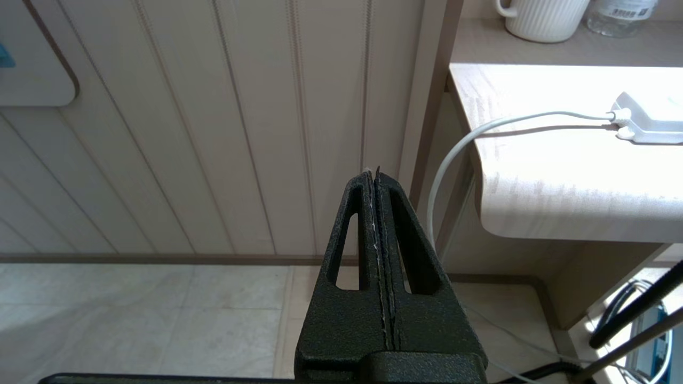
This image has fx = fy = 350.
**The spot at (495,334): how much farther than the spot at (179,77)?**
around 0.278 metres

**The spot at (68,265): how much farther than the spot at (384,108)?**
around 0.360 metres

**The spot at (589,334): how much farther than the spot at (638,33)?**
around 0.384 metres

